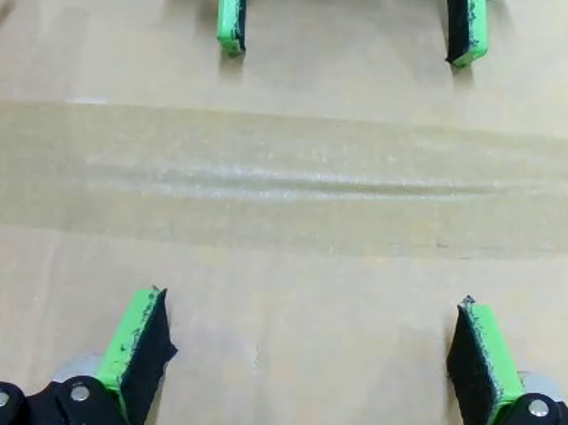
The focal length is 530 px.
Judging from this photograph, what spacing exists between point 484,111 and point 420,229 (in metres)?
0.064

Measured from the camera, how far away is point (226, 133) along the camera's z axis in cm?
19.3

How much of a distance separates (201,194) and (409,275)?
0.249 feet

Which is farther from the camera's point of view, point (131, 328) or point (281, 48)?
point (281, 48)

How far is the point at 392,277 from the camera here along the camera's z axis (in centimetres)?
17.1

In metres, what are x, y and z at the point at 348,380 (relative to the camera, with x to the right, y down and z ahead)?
(0.020, 0.051, 0.155)

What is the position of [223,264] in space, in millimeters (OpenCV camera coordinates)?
(-20, 17, 171)

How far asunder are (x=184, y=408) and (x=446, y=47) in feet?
0.592

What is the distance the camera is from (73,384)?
97 mm

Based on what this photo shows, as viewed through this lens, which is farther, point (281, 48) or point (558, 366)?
point (281, 48)

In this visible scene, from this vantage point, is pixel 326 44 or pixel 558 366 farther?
pixel 326 44

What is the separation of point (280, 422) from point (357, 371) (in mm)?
28

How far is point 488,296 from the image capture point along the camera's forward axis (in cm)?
17.0

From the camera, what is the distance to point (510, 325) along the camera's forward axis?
160mm

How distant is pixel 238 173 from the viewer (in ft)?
0.610

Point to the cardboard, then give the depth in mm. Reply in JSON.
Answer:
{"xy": [245, 262], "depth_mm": 172}

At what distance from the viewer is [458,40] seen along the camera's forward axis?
205mm

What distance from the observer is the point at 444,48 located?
8.64 inches
